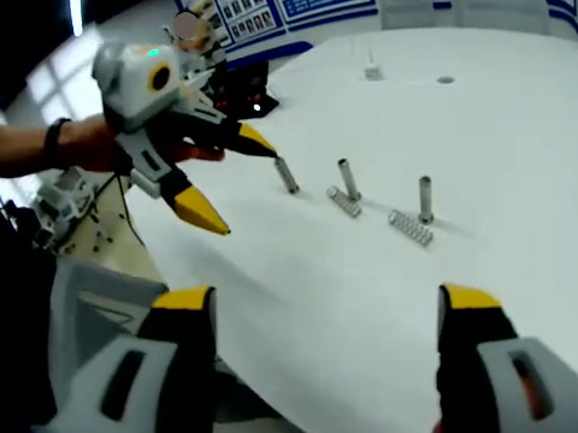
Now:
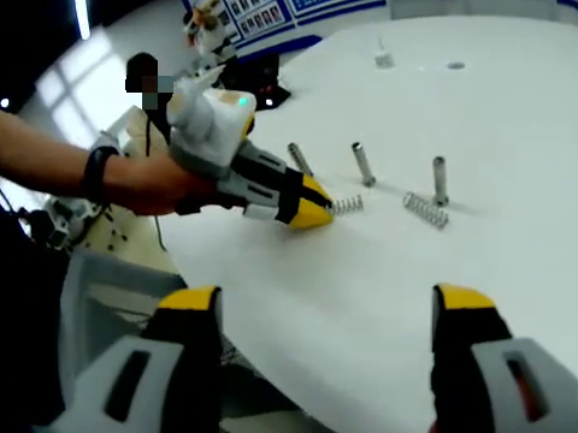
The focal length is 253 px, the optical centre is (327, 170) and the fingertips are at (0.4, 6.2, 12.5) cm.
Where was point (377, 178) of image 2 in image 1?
[362, 194]
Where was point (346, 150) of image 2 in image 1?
[332, 166]
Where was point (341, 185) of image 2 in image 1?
[326, 200]
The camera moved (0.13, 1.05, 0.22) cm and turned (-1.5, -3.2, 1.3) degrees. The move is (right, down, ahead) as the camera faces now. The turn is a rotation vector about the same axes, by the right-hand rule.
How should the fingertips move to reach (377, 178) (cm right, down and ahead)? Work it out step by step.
In image 1: (362, 194)
Lens distortion: small
Corrected for the turn = (362, 194) rotated by (1.5, 3.2, -1.3) degrees = (377, 187)
Disparity in y = 187 - 178 = 9 px, too small to triangulate
Depth by eye ~ 30.6 cm
Right of the camera = (x - centre x) * depth / focal length = (377 - 327) * 30.6 / 253 = 6.0 cm
Down from the camera = (y - centre y) * depth / focal length = (178 - 170) * 30.6 / 253 = 1.0 cm
Offset = (right, down, depth) - fingertips = (6.0, 1.0, 30.6) - (0.4, 6.2, 12.5) = (5.6, -5.2, 18.1) cm
Would the fingertips close on that exact spot? no
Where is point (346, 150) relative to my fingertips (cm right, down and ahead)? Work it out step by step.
In image 1: (332, 166)
Lens distortion: small
Corrected for the turn = (332, 166) rotated by (1.5, 3.2, -1.3) degrees = (346, 159)
Disparity in y = 159 - 150 = 9 px, too small to triangulate
Depth by eye ~ 37.2 cm
Right of the camera = (x - centre x) * depth / focal length = (346 - 327) * 37.2 / 253 = 2.8 cm
Down from the camera = (y - centre y) * depth / focal length = (150 - 170) * 37.2 / 253 = -2.9 cm
Offset = (right, down, depth) - fingertips = (2.8, -2.9, 37.2) - (0.4, 6.2, 12.5) = (2.4, -9.1, 24.7) cm
Would the fingertips close on that exact spot? no
